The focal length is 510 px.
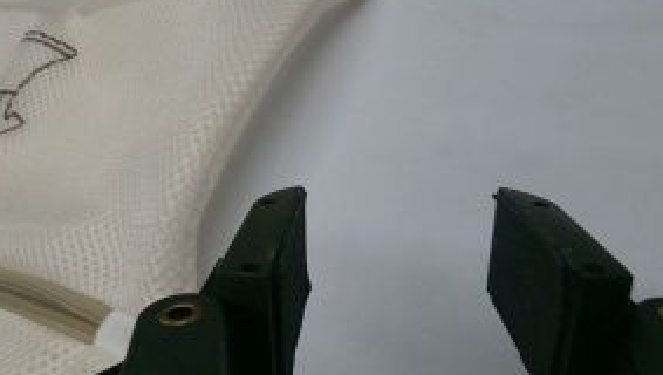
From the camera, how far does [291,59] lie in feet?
0.892

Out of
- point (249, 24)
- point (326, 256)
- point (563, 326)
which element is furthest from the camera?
point (249, 24)

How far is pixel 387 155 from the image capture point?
0.215 meters

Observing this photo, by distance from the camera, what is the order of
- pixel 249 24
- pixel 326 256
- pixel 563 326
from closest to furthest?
pixel 563 326 < pixel 326 256 < pixel 249 24

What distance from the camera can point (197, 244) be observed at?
211 mm

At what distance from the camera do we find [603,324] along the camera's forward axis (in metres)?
0.072

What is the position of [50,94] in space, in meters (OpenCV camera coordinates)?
(-0.164, -0.054, 0.306)

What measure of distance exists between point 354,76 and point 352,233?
0.092 m

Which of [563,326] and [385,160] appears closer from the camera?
[563,326]

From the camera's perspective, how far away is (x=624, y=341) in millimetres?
70

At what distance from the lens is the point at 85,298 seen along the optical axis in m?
0.196

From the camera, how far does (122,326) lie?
180mm

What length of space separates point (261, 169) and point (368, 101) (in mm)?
59

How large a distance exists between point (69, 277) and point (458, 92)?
0.180 meters

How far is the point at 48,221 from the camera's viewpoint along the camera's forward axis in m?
0.225

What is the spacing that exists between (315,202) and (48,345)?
0.372ft

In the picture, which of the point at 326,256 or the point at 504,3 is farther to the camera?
the point at 504,3

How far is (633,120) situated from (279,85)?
0.527 feet

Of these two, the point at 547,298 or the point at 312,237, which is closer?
the point at 547,298

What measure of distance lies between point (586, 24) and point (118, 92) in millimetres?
243

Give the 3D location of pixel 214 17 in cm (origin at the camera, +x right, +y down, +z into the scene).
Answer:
(-6.0, -8.8, 27.0)

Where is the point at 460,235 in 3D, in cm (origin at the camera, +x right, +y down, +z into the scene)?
(4.7, 1.8, 18.3)

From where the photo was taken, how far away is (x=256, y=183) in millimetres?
223
